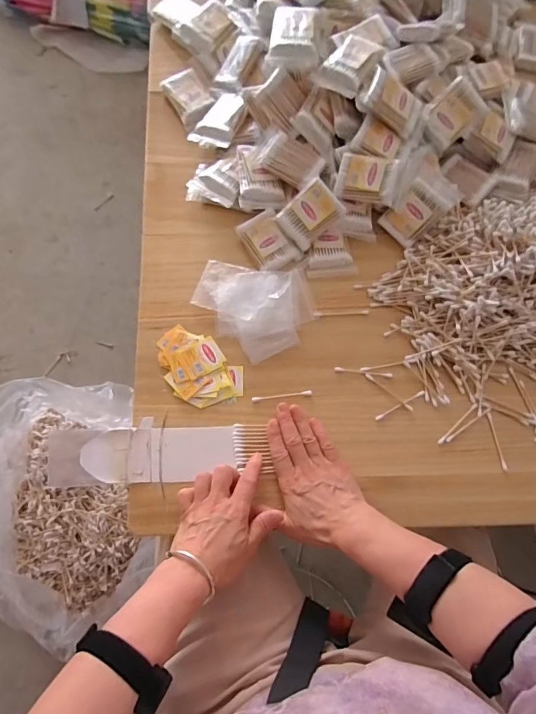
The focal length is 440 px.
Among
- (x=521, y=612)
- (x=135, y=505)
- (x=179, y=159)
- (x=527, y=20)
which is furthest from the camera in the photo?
(x=527, y=20)

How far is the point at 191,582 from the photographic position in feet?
1.210

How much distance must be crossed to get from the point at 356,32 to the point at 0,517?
908mm

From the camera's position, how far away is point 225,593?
41.6 centimetres

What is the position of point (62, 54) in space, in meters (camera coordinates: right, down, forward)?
(-0.594, -0.858, 1.392)

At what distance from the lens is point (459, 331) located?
1.774 ft

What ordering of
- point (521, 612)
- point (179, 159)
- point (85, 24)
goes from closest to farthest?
1. point (521, 612)
2. point (179, 159)
3. point (85, 24)

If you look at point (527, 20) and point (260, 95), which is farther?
point (527, 20)

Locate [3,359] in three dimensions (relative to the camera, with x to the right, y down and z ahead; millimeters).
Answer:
(-616, 14, 1039)

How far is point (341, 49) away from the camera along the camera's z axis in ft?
1.969

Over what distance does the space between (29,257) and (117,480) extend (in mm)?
879

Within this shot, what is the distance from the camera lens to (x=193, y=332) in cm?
54.3

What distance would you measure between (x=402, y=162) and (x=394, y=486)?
1.261 feet

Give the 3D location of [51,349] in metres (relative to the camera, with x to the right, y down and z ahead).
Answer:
(-0.511, -0.009, 1.056)

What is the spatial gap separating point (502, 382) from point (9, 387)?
30.68 inches

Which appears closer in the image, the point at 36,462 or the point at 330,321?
the point at 330,321

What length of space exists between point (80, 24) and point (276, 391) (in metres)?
1.417

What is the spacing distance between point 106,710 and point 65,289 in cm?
99.7

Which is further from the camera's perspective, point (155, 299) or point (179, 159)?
point (179, 159)

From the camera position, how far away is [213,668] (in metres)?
0.381

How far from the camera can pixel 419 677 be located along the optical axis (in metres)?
0.277

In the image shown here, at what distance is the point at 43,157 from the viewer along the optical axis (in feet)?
4.121

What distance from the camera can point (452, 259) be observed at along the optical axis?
574mm
